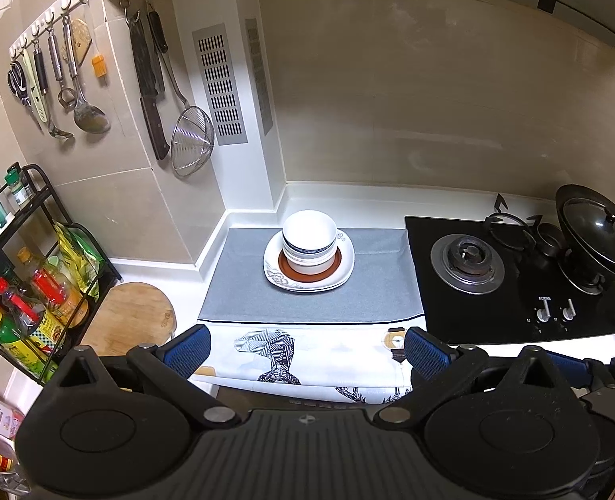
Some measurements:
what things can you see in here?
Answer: there are white bowls on a plate, a grey-blue mat, a black gas stove, a rack of bottles, a wooden board, and hanging utensils including a strainer and a knife.
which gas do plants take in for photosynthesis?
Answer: carbon dioxide
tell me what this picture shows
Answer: it shows a kitchen counter seen from above a robot gripper, with stacked bowls in the middle, a gas stove on the right, and condiments and hanging utensils on the left.
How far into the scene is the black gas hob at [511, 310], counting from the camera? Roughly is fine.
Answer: 55 centimetres
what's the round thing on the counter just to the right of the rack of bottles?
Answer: it's a round wooden board.
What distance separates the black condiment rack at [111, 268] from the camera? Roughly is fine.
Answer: 69 centimetres
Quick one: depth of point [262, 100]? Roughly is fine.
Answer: 66 centimetres
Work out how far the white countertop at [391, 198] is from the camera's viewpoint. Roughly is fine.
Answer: 87 centimetres
